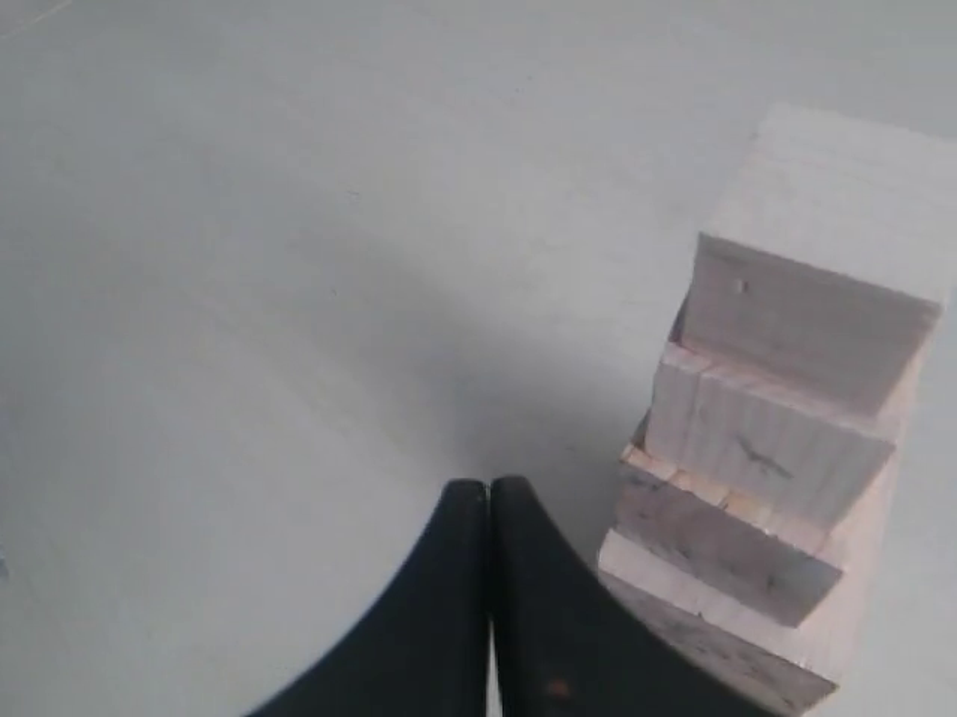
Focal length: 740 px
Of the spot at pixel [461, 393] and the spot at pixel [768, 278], the spot at pixel [768, 278] is higher.
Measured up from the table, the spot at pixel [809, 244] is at 229 mm.
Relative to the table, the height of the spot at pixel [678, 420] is 167 mm.
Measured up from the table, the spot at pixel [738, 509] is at 140 mm.
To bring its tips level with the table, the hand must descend 219 mm.
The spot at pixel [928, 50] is 0 mm above the table.
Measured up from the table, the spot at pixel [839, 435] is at 185 mm.
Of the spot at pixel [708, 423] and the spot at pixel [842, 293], the spot at pixel [842, 293] is higher.
